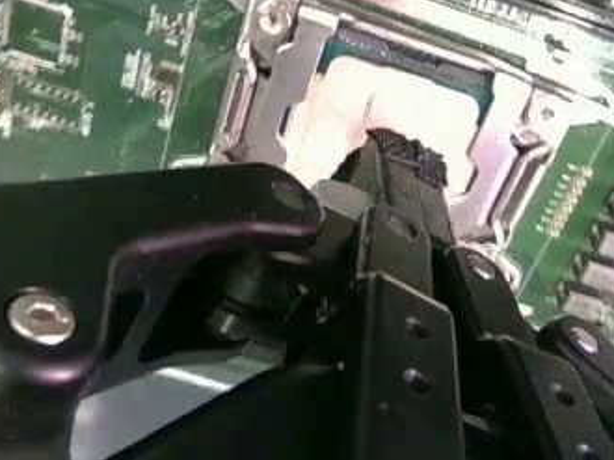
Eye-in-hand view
Prompt: Which one is less deep in the scene, the spot at pixel 551,300 or the spot at pixel 66,343? Return JSON.
Response: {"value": "spot at pixel 66,343"}

Prompt: What's the distance from my viewpoint to the spot at pixel 181,151? Report lengths in centimeters. No need to be exact. Return JSON.
Response: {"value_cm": 20}

Prompt: The spot at pixel 209,144 nearer to the lens than the spot at pixel 268,306? Return JSON.
Response: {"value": false}

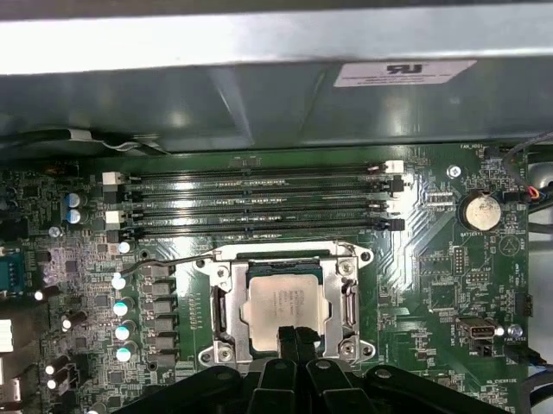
Prompt: Which one is less deep in the scene, the spot at pixel 170,178 or the spot at pixel 270,61? Return JSON.
Response: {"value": "spot at pixel 270,61"}

Prompt: What's the distance from my viewpoint to the spot at pixel 396,153? Report lengths in centimeters. No need to be exact. Return JSON.
Response: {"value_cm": 19}

Prompt: The spot at pixel 407,210 nearer to the lens than the spot at pixel 490,93? Return JSON.
Response: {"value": false}

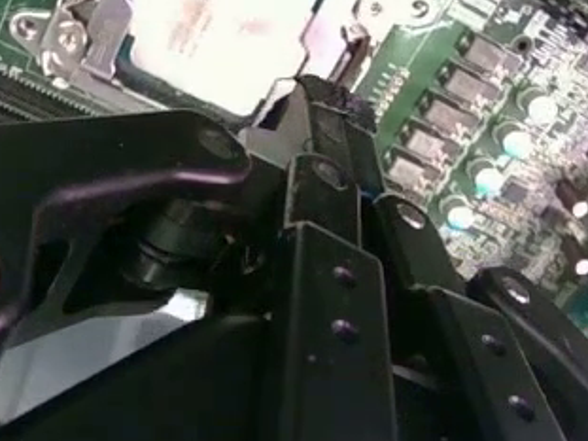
Prompt: Which one is less deep in the scene, the spot at pixel 503,35 or the spot at pixel 441,271? Return JSON.
Response: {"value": "spot at pixel 441,271"}

Prompt: What's the distance from my viewpoint to the spot at pixel 2,228? Report lengths in centimeters. No need to be exact. Return JSON.
Response: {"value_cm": 8}

Prompt: The spot at pixel 475,127 nearer to the lens than the spot at pixel 95,245? Return JSON.
Response: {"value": false}

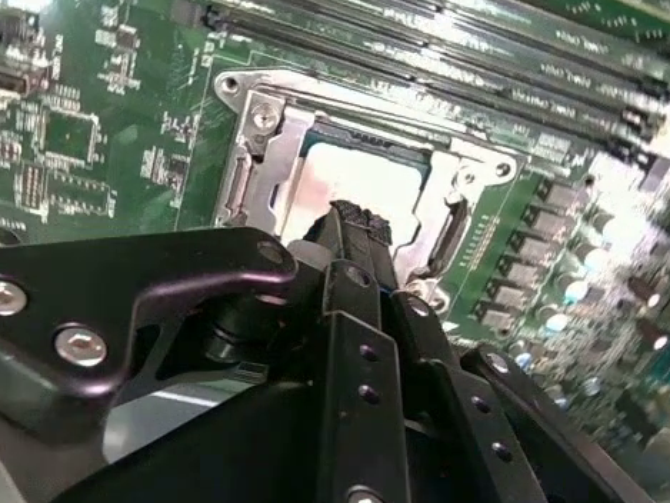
Prompt: Which one is less deep in the scene, the spot at pixel 645,472 or the spot at pixel 470,6? Return JSON.
Response: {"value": "spot at pixel 470,6"}

Prompt: What's the distance from my viewpoint to the spot at pixel 22,37? Report lengths in centimeters. No need to be exact. Return JSON.
Response: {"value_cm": 16}

